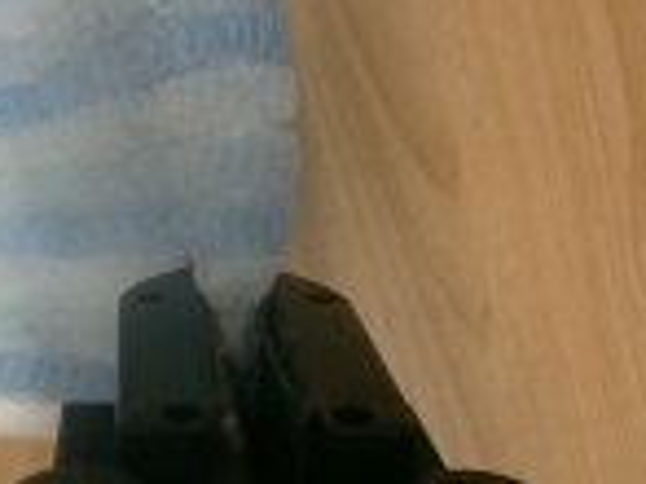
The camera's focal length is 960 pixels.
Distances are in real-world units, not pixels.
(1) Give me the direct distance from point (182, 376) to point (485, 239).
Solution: Best guess: 164 millimeters.
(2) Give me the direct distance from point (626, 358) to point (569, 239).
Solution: Best guess: 36 millimeters.
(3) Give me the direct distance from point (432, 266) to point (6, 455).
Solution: Best guess: 108 millimeters.
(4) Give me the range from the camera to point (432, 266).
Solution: It's about 234 millimeters away.
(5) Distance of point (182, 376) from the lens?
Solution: About 84 millimeters from the camera.
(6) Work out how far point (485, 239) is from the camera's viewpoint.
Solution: I'd say 240 millimeters.
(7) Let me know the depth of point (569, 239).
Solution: Roughly 249 millimeters.
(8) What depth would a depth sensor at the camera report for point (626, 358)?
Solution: Its depth is about 259 millimeters.
